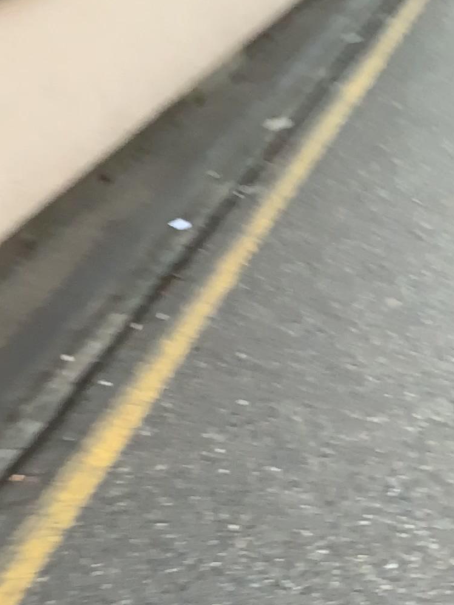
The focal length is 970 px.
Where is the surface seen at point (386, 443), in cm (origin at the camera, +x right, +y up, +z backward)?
(39, -35, -243)

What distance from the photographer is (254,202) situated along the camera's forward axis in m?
4.45

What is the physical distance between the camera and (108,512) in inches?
93.5

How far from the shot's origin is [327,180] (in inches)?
179

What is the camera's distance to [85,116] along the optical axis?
4834mm

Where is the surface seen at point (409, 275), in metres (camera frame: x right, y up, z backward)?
(0.61, 0.09, -3.36)

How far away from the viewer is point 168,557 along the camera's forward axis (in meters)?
2.16

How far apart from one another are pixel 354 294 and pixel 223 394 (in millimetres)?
710

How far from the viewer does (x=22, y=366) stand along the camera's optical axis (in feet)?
10.5

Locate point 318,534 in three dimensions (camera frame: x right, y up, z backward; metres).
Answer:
(0.20, -0.51, -2.14)

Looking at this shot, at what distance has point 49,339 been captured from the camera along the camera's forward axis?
339 cm

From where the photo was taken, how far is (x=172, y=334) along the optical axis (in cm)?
334

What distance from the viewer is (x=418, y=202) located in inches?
158
